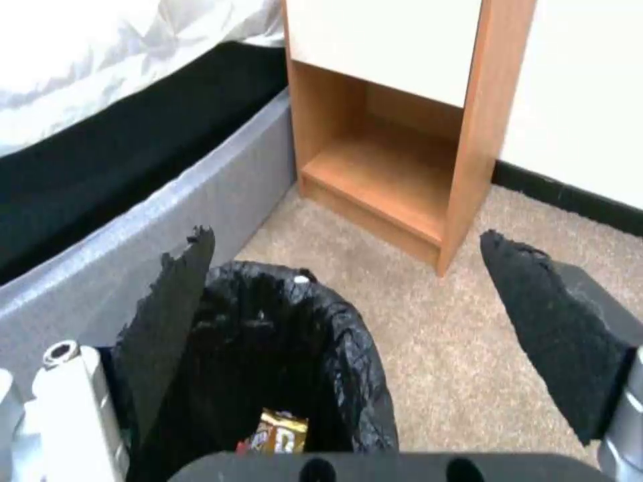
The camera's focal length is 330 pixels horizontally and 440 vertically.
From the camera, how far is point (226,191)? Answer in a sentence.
The depth of point (226,191) is 67.5 centimeters.
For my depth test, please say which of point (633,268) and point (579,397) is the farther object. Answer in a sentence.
Of point (633,268) and point (579,397), the more distant from the viewpoint is point (633,268).
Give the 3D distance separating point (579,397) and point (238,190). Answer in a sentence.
Point (579,397) and point (238,190) are 68.0 centimeters apart.
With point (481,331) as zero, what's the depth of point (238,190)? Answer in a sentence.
Relative to the camera, point (238,190) is deeper than point (481,331) by 10.3 centimeters.
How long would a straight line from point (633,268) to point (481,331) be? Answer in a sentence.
In the real scene, point (633,268) and point (481,331) are separated by 36.0 centimeters, point to point.
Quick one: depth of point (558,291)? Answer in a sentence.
The estimated depth of point (558,291) from the camera is 8.7 centimeters.
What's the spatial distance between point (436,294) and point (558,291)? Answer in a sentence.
Measured in 3D, the distance from point (436,294) to point (558,291) is 60.3 centimeters.
